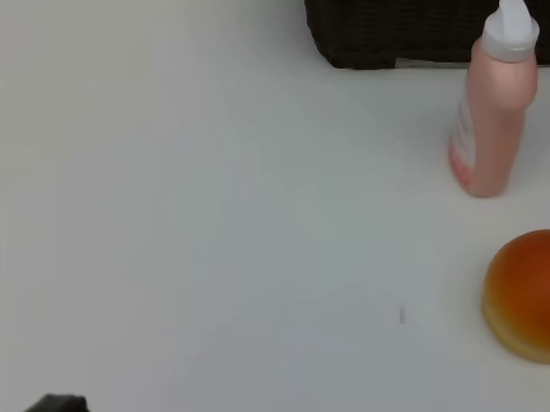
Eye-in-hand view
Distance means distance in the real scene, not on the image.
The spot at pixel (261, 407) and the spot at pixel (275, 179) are 149 millimeters apart.
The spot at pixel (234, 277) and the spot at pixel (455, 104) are 197 millimeters apart.
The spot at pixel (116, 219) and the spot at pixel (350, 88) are 183 millimeters apart.
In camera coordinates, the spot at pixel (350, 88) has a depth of 533 millimeters.
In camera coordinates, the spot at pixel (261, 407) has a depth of 400 millimeters.
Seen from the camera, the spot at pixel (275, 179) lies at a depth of 488 millimeters.
